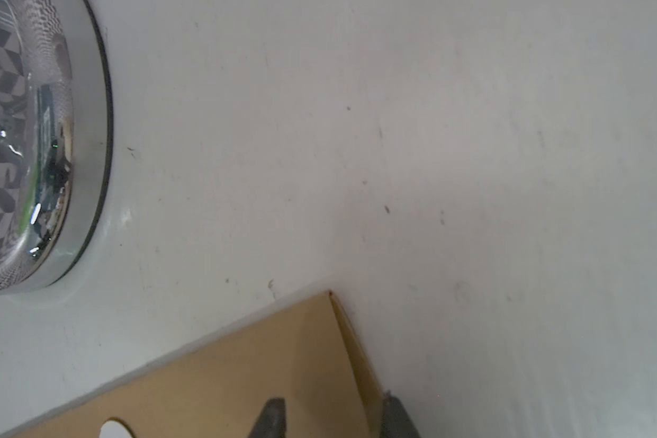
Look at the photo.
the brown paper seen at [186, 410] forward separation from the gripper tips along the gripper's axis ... 2.7cm
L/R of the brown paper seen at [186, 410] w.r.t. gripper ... left
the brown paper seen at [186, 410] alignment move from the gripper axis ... left 5.0cm and down 4.0cm
